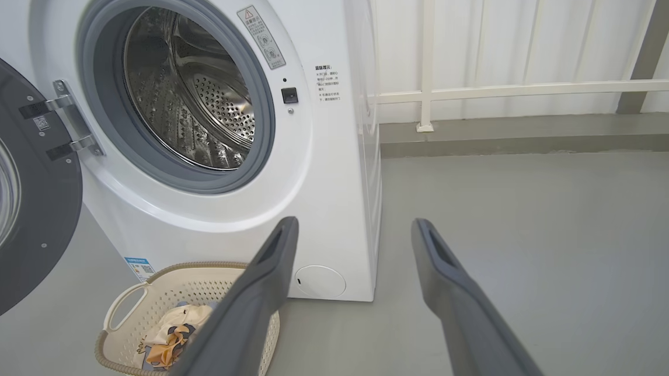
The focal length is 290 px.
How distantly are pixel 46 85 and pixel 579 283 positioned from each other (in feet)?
3.44

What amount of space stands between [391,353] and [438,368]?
0.08 meters

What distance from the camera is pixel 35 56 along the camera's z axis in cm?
42.4

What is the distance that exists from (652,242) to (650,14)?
81.1 centimetres

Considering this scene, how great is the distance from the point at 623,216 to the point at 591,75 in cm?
61.2

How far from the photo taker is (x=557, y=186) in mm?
885

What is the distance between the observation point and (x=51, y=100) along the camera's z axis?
44.5 cm

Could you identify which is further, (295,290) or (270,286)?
(295,290)

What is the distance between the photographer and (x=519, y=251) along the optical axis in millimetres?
686

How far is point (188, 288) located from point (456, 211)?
2.373ft

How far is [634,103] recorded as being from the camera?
107.5 cm

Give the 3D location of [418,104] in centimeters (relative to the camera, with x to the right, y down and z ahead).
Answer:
(35.7, -35.8, 121.6)

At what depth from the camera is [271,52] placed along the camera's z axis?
377mm

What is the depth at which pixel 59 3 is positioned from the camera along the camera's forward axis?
383 mm

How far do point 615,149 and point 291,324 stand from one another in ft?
4.18

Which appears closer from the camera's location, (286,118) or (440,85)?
(286,118)

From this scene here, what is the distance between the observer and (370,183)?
20.56 inches

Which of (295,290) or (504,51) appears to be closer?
(295,290)

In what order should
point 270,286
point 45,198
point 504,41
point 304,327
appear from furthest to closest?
point 504,41, point 304,327, point 45,198, point 270,286

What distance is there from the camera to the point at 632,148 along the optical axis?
0.99 metres

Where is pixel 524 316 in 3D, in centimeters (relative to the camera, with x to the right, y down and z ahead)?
(36.7, 24.8, 54.8)

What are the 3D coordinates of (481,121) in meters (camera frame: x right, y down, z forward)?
(0.647, -0.294, 1.240)

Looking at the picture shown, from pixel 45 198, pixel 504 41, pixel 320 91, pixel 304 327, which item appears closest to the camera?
pixel 320 91
